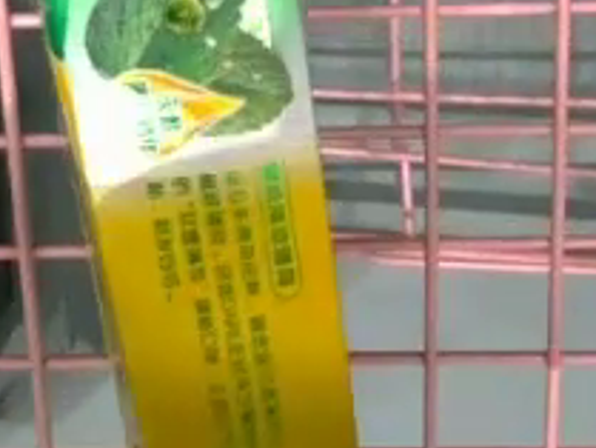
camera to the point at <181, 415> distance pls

Approximately 159mm.

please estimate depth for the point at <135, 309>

The depth is 152mm.

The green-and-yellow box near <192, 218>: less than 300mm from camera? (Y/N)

Y

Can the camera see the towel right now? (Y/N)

N

